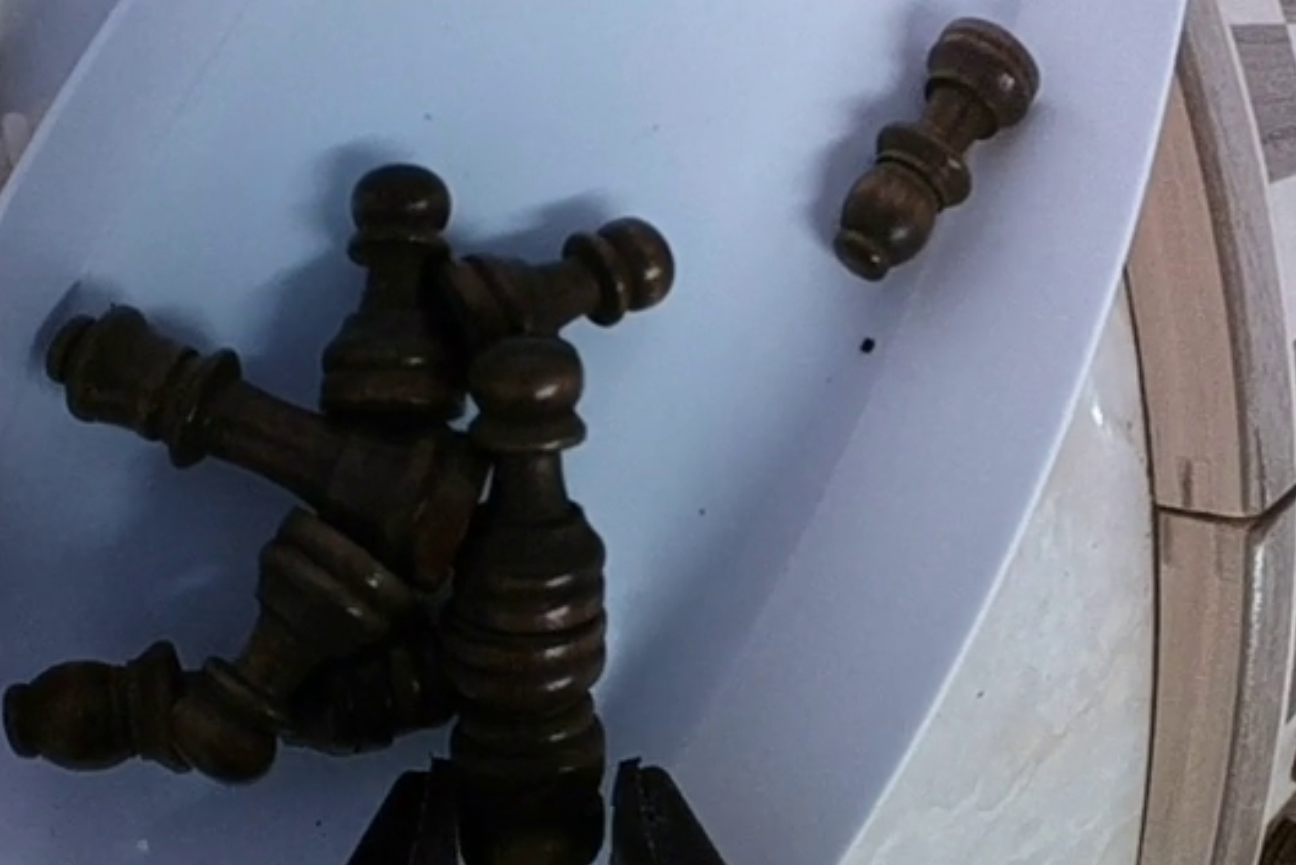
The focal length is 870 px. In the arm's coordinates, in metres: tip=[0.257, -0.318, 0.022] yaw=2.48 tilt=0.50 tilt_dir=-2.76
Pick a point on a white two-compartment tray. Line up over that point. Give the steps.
White two-compartment tray: at (603, 1)
Where the gripper would land: (533, 804)
Gap right in the image ≈ 0.015 m
Gap up in the image ≈ 0.098 m
Image right, in the arm's axes = (cos(yaw), sin(yaw)) = (cos(2.48), sin(2.48)) = (-0.789, 0.614)
Image up, in the arm's axes = (-sin(yaw), cos(yaw)) = (-0.614, -0.789)
Move = gap right * image right + gap up * image up = 0.015 * (-0.789, 0.614) + 0.098 * (-0.614, -0.789) = (-0.072, -0.068) m
New position = tip + move = (0.257, -0.318) + (-0.072, -0.068) = (0.185, -0.386) m
Length of the move = sqrt((-0.072)^2 + (-0.068)^2) = 0.099 m
Lined up to begin with (within 0.02 m)? 0.099 >= 0.02, so no
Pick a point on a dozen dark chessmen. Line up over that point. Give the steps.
Dozen dark chessmen: at (429, 589)
Where the gripper would land: (533, 804)
Gap right in the image ≈ -0.012 m
Gap up in the image ≈ 0.030 m
Image right, in the arm's axes = (cos(yaw), sin(yaw)) = (cos(2.48), sin(2.48)) = (-0.789, 0.614)
Image up, in the arm's axes = (-sin(yaw), cos(yaw)) = (-0.614, -0.789)
Move = gap right * image right + gap up * image up = -0.012 * (-0.789, 0.614) + 0.030 * (-0.614, -0.789) = (-0.009, -0.031) m
New position = tip + move = (0.257, -0.318) + (-0.009, -0.031) = (0.248, -0.349) m
Length of the move = sqrt((-0.009)^2 + (-0.031)^2) = 0.032 m
Lined up to begin with (within 0.02 m)? 0.032 >= 0.02, so no
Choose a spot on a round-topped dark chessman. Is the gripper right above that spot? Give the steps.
Round-topped dark chessman: at (986, 79)
Where the gripper would land: (533, 804)
Gap right in the image ≈ 0.068 m
Gap up in the image ≈ 0.090 m
Image right, in the arm's axes = (cos(yaw), sin(yaw)) = (cos(2.48), sin(2.48)) = (-0.789, 0.614)
Image up, in the arm's axes = (-sin(yaw), cos(yaw)) = (-0.614, -0.789)
Move = gap right * image right + gap up * image up = 0.068 * (-0.789, 0.614) + 0.090 * (-0.614, -0.789) = (-0.109, -0.029) m
New position = tip + move = (0.257, -0.318) + (-0.109, -0.029) = (0.148, -0.347) m
Length of the move = sqrt((-0.109)^2 + (-0.029)^2) = 0.113 m
Lined up (within 0.02 m)? 0.113 >= 0.02, so no
